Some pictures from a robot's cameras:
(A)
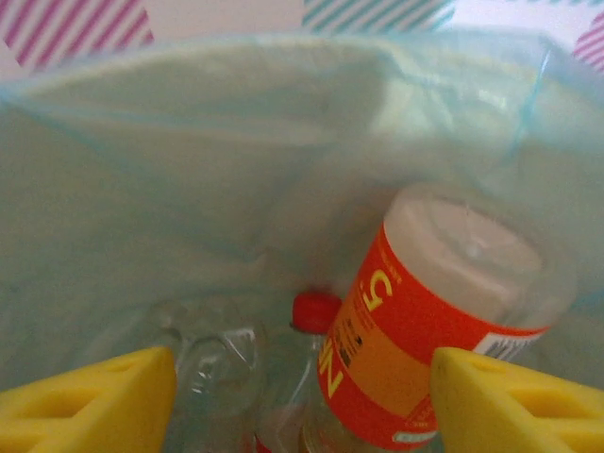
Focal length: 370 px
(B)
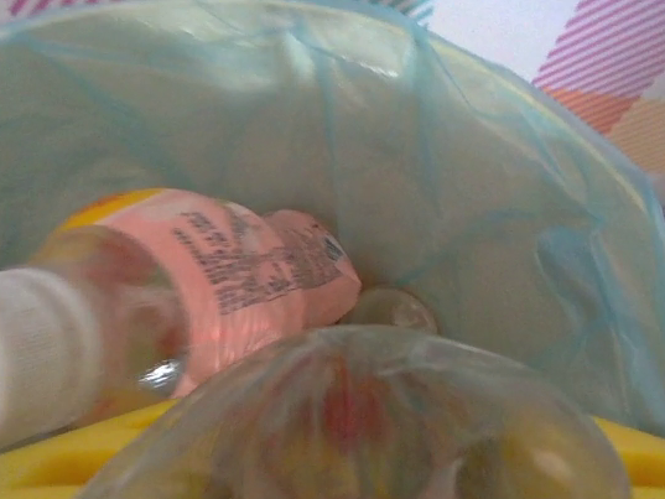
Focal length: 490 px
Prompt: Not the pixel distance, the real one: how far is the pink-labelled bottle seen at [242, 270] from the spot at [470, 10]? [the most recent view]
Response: Approximately 245 mm.

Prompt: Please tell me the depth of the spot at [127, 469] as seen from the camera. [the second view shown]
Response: Approximately 66 mm.

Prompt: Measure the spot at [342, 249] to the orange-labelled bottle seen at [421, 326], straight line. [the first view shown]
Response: Approximately 71 mm.

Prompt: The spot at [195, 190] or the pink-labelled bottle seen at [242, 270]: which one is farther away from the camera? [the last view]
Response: The spot at [195, 190].

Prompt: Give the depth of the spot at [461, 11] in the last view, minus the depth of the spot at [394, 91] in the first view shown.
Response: 193 mm.

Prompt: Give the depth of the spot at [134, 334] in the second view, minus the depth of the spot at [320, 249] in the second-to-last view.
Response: -65 mm.

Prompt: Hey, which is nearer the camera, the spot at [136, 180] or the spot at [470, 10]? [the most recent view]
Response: The spot at [136, 180].

